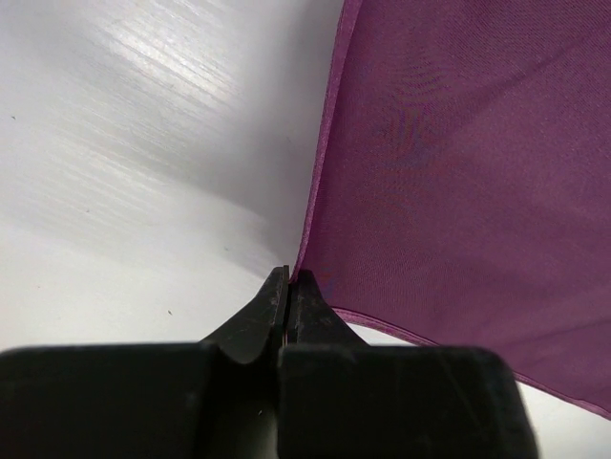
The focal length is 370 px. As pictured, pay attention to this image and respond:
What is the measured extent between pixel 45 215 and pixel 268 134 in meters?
0.10

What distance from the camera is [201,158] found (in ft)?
0.49

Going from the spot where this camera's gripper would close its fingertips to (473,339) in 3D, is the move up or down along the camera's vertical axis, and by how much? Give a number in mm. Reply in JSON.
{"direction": "down", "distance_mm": 46}

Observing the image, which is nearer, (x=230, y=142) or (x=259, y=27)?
(x=259, y=27)

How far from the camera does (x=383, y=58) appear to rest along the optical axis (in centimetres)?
12.9

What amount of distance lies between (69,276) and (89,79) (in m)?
0.10

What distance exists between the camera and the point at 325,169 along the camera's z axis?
15.2cm

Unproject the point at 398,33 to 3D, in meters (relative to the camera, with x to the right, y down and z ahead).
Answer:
(0.031, -0.068, 0.125)

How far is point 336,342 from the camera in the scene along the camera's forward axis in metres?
0.08

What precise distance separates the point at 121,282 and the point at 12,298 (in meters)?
0.06

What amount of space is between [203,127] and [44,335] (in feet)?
0.51

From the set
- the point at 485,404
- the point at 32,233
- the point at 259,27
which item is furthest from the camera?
the point at 32,233

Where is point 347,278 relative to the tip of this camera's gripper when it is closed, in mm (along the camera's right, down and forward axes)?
(25, 6, 39)

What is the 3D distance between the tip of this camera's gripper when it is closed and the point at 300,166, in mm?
44

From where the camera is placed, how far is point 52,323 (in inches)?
7.84

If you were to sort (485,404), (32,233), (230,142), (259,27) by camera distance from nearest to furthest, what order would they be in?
(485,404) → (259,27) → (230,142) → (32,233)

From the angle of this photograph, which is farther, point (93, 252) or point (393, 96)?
point (93, 252)

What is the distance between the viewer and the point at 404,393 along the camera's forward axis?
0.03 metres

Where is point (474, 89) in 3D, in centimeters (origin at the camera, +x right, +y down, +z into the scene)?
(6.2, -5.4, 13.8)

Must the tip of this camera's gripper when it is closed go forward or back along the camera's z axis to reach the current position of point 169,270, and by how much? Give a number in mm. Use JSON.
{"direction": "forward", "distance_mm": 32}

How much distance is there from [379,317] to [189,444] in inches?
7.21

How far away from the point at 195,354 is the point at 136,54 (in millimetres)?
125

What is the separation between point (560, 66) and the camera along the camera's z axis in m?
0.13

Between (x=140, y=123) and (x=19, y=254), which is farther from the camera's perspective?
(x=19, y=254)

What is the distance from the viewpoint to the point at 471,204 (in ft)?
0.55

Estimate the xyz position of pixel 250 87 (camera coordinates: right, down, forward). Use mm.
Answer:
(-21, -53, 133)

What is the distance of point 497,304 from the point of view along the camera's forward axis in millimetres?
206
